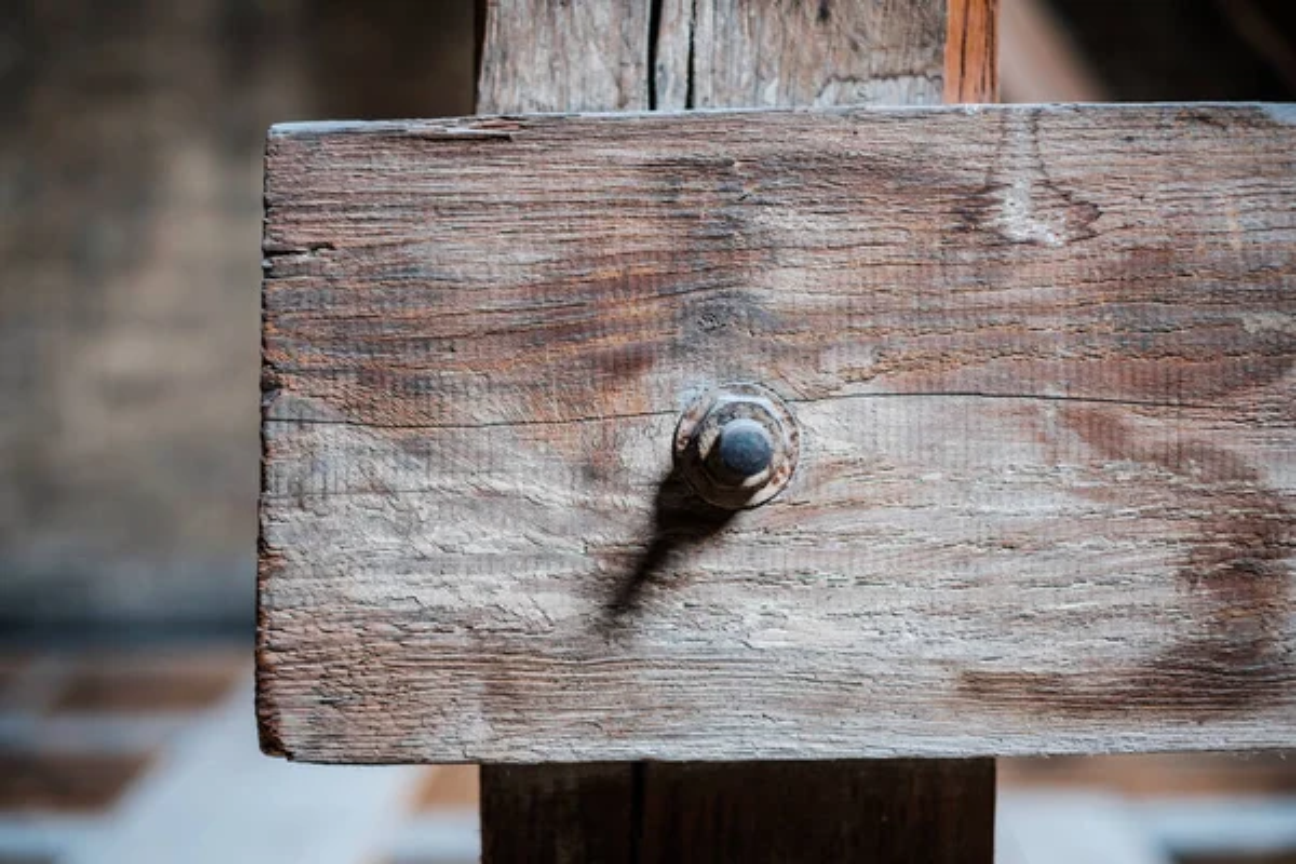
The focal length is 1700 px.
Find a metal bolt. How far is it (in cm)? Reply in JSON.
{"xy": [737, 446], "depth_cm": 39.9}
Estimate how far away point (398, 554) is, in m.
0.417
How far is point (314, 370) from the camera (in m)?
0.415
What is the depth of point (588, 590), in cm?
41.8
